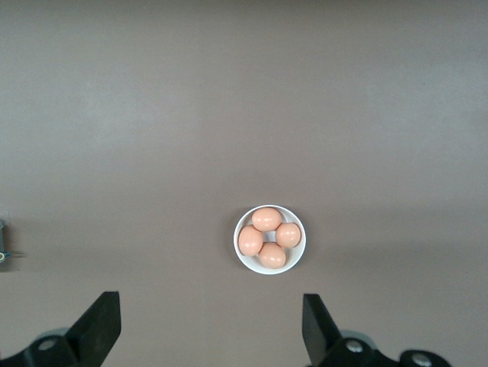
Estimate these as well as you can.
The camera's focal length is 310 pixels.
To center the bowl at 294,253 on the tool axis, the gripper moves 11.5 centimeters to the right and 9.5 centimeters down.
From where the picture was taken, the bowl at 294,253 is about 52.8 centimeters away.
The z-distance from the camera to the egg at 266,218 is 51.4 centimeters.
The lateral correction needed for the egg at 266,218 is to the right.
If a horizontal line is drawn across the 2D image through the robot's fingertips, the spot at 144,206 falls above it.
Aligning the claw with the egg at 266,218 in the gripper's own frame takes 6.6 centimeters to the right and 3.2 centimeters down.
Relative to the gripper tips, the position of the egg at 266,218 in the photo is higher.
